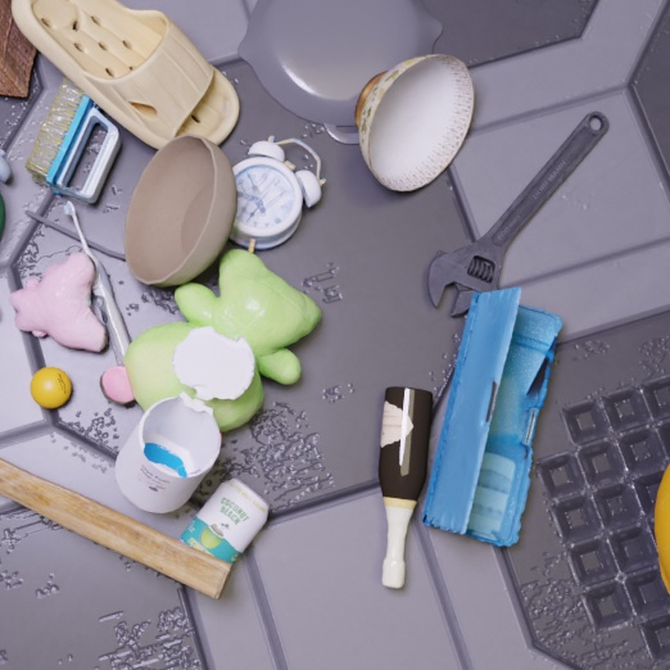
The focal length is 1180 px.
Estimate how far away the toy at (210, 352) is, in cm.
112.0
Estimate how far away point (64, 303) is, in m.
1.128
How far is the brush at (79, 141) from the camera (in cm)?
119.3
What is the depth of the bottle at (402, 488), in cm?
111.6
